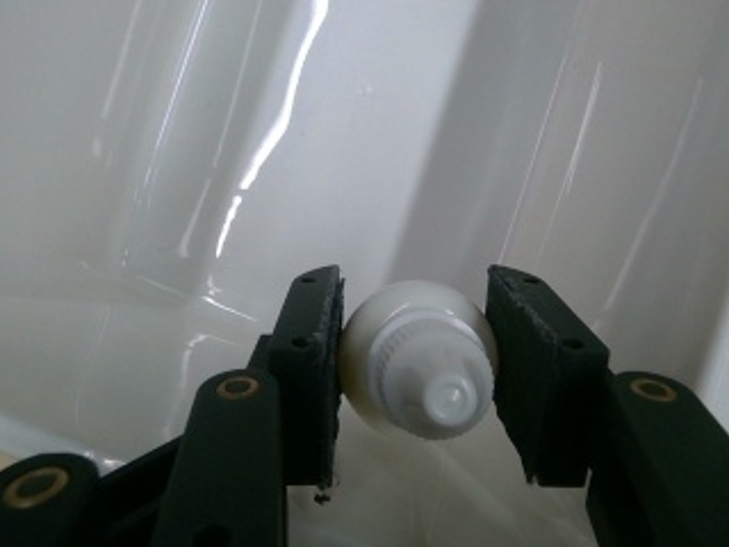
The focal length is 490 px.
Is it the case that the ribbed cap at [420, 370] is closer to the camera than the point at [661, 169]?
Yes.
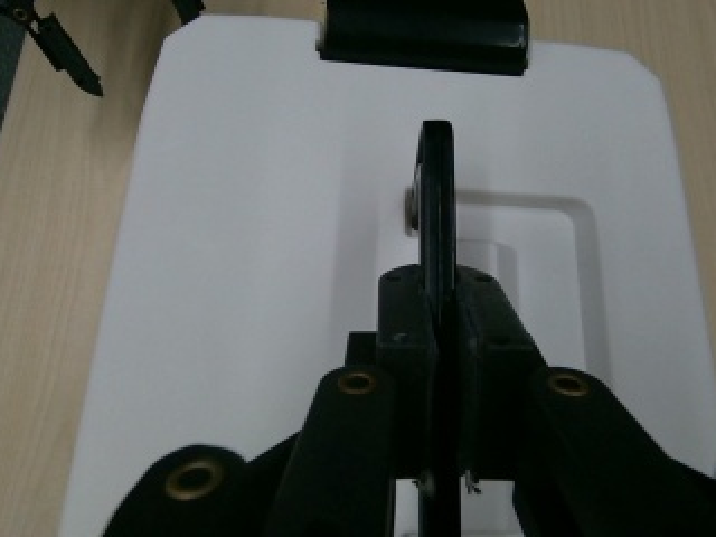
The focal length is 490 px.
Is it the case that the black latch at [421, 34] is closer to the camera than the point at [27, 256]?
Yes.
